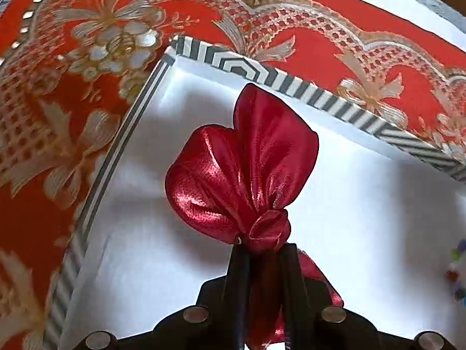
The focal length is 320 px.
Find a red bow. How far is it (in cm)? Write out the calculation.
Position in the image: (233, 182)
Edges: (170, 203), (290, 225)
Apparent size = √((290 − 170)² + (225 − 203)²) = 122 px
Physical size ≈ 4.7 cm
Distance from the camera = focal length × physical size / apparent size = 320 × 4.7 / 122 = 12.3 cm
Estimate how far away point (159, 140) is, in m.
0.187
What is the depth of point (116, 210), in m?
0.167
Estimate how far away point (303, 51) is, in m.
0.245
